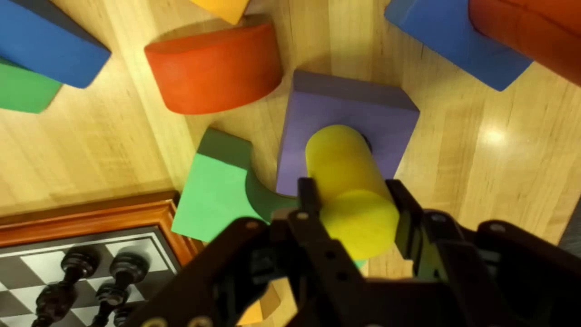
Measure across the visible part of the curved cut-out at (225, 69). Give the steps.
True size ≈ 7.4 cm
Opposite edges: (157, 82), (279, 60)
Size in the image = √((279 - 157)² + (82 - 60)²) = 124 px
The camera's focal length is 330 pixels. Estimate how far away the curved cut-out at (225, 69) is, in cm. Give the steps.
Depth = focal length × true size / size in the image = 330 × 7.4 / 124 = 19.7 cm
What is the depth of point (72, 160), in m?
0.260
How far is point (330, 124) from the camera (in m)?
0.199
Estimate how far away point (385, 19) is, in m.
0.203
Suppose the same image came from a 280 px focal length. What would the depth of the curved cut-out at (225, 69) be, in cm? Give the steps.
Depth = focal length × true size / size in the image = 280 × 7.4 / 124 = 16.7 cm
